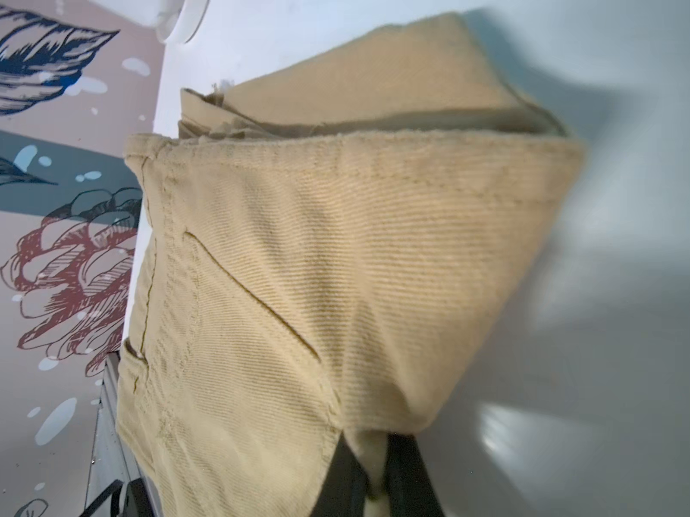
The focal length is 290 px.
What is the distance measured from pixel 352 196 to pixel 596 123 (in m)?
0.06

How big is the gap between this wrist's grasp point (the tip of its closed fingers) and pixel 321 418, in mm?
22

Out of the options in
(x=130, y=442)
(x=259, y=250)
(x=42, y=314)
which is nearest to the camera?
(x=259, y=250)

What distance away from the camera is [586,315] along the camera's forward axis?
0.06 m

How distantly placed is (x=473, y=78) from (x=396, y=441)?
0.10 metres

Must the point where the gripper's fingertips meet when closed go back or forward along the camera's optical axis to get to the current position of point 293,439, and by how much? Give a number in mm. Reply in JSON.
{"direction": "forward", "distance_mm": 23}

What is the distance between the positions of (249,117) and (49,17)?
35.0 centimetres

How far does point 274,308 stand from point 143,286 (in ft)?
0.64

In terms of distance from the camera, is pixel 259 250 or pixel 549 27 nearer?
pixel 549 27

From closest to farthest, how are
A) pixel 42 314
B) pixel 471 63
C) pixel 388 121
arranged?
pixel 471 63 → pixel 388 121 → pixel 42 314

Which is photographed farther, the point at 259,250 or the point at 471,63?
the point at 259,250

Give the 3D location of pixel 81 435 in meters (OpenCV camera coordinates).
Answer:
(-0.390, 0.248, 0.474)

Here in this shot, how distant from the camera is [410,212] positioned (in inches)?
2.92

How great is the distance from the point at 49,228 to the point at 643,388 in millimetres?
538

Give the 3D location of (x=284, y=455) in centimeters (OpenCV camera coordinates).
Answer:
(-2.4, 7.6, 12.3)

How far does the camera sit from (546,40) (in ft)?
0.23

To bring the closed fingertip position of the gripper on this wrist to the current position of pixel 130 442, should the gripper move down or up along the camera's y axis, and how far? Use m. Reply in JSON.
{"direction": "down", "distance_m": 0.105}

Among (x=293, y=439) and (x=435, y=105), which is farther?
(x=293, y=439)

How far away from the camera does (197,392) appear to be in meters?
0.18

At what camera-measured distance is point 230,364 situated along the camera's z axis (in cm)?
14.6

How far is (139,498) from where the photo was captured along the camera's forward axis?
28.5cm

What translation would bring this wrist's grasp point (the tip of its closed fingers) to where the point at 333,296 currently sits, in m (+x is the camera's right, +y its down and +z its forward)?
(-0.013, -0.038, 0.003)

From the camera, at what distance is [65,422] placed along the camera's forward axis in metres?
0.46

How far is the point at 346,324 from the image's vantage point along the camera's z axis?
0.10 meters

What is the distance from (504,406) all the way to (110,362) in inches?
21.13

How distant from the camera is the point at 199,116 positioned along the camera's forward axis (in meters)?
0.22

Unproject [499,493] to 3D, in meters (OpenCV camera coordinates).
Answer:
(0.044, 0.062, 0.078)
